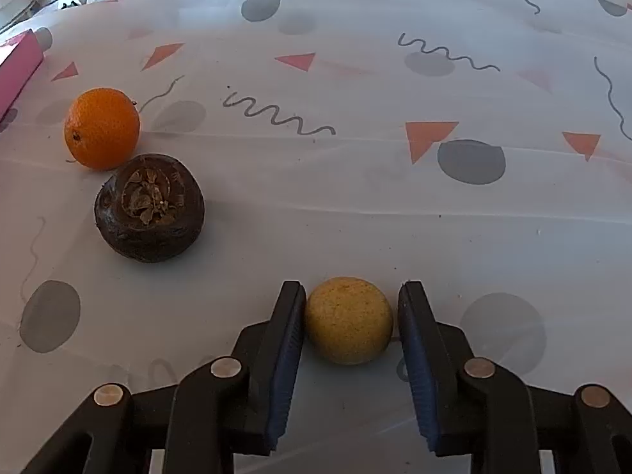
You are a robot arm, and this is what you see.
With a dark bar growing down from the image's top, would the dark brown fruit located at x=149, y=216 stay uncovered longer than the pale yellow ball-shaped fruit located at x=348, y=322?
No.

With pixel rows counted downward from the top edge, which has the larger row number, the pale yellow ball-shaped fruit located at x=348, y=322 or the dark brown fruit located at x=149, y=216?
The pale yellow ball-shaped fruit.

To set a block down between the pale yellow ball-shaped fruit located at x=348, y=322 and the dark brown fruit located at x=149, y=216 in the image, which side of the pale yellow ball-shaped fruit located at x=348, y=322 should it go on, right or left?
Left.

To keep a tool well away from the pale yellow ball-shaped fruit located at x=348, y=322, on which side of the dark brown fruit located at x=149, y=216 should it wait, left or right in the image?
Left.

